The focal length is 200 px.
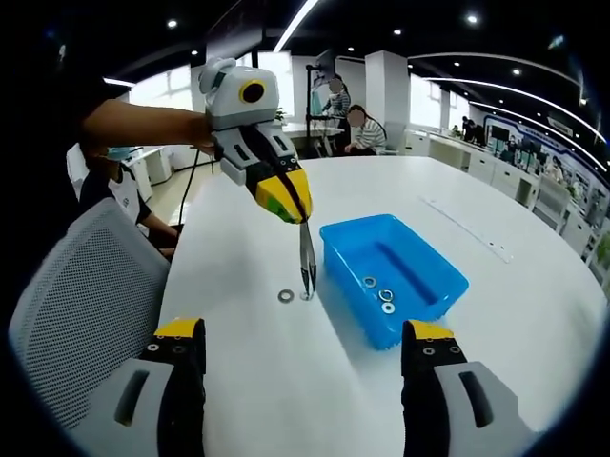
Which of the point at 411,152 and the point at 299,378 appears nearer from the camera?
the point at 299,378

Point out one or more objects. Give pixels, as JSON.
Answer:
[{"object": "small ring", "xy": [287, 296]}]

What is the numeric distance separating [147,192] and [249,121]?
3.51 m

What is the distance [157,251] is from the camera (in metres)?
0.27

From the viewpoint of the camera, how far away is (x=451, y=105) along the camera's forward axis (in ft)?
12.38

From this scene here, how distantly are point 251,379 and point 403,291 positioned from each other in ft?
0.66

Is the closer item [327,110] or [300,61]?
[327,110]

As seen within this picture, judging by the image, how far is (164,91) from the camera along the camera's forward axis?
8.622 feet

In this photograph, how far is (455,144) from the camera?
225.3 cm

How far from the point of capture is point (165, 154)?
3156 mm

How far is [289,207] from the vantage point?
0.17m

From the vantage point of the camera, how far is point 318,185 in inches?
21.23

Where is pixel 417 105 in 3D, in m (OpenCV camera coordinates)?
(2.766, -3.159, 3.678)

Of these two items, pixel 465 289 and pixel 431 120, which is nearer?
pixel 465 289

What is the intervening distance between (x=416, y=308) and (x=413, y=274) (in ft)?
0.18

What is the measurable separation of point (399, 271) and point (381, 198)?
25.7 cm

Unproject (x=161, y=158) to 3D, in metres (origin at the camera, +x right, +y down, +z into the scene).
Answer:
(-2.788, -1.432, 2.958)

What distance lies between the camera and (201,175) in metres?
3.11
